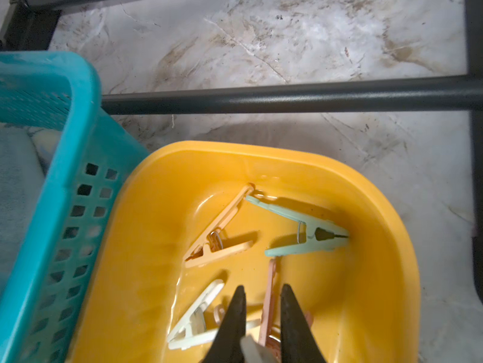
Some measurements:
Cutting the print down the middle and keeping only the left piece, would you still have most of the teal basket at (37, 88)? Yes.
Sorting the image centre and the teal basket at (37, 88) by x descending, which comes first, the object or the centre? The centre.
Would the horizontal pixel coordinate of the centre be larger than that of the yellow tray at (355, 285)? No.
